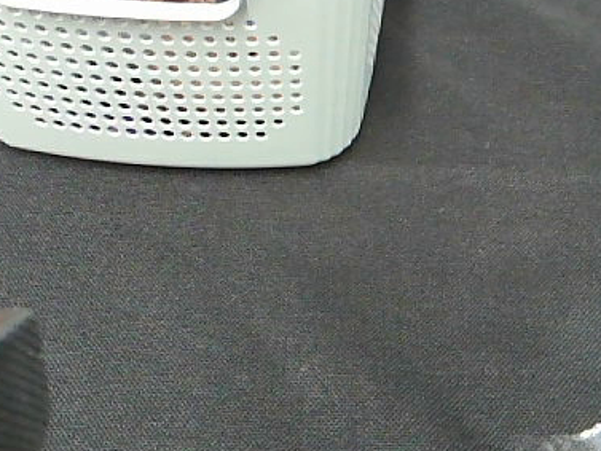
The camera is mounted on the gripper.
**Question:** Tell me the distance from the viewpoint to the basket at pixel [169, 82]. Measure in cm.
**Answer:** 40.2

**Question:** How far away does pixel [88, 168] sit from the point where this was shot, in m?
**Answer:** 0.473

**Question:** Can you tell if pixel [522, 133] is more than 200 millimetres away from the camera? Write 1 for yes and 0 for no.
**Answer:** 1

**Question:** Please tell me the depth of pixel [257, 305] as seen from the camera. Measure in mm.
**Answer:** 415

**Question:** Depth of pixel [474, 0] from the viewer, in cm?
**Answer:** 55.7

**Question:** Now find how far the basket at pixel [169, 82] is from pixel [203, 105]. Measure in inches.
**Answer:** 0.9

